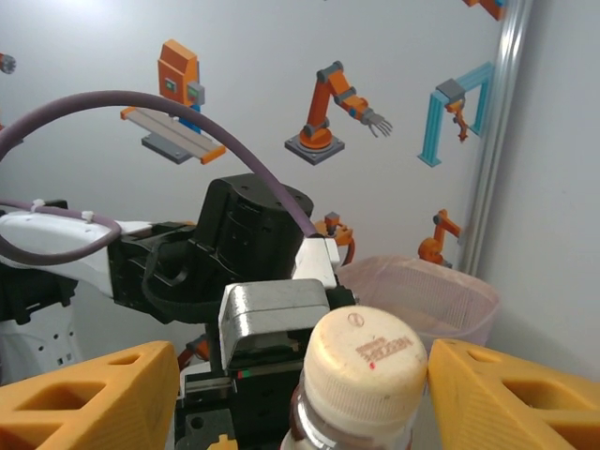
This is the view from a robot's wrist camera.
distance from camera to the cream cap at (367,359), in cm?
9.0

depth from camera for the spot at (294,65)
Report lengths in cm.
68.5

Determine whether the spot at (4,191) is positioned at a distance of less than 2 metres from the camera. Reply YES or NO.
YES.

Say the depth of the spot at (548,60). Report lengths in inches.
29.6

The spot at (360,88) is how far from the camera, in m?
0.729

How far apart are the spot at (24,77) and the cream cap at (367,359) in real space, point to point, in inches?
28.8

